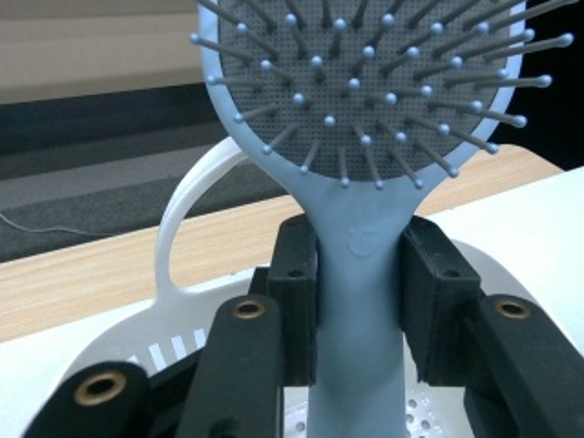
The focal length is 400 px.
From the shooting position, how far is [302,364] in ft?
0.264

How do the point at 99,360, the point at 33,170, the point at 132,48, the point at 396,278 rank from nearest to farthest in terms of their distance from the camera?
the point at 396,278, the point at 99,360, the point at 132,48, the point at 33,170

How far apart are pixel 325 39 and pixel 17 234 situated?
62.55 inches

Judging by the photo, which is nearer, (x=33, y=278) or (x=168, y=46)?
(x=33, y=278)

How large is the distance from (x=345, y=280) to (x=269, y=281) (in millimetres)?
22

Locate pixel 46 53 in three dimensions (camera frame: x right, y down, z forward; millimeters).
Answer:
(-851, -576, 1444)

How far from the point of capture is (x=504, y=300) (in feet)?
0.229

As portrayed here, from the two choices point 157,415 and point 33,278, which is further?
point 33,278

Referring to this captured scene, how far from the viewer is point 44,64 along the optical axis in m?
1.465

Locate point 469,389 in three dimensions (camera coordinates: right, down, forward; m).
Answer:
(0.035, 0.033, 0.074)

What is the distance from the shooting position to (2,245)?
133.4 centimetres

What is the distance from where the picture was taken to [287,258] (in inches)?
3.32

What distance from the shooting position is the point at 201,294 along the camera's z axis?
0.144 metres

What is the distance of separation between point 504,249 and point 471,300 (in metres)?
0.269

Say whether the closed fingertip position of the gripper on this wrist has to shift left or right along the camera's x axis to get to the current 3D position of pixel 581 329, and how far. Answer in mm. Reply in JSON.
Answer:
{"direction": "right", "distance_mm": 175}

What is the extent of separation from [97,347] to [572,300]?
295 mm

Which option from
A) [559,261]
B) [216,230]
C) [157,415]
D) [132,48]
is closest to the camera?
[157,415]

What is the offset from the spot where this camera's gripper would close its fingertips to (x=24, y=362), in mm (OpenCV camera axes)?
(-169, 73, 122)

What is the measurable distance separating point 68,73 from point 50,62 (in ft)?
0.199

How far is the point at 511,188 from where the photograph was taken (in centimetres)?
40.3

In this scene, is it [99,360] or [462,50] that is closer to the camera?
[462,50]

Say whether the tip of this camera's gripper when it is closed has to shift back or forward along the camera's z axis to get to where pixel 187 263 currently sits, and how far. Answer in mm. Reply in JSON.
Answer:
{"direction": "forward", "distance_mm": 223}

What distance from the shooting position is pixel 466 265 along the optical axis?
0.077 m

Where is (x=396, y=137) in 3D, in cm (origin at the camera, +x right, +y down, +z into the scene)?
(2.1, -1.6, 7.9)

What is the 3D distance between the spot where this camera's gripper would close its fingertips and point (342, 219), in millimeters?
27

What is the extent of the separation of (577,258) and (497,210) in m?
0.074

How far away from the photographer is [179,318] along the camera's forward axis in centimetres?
14.5
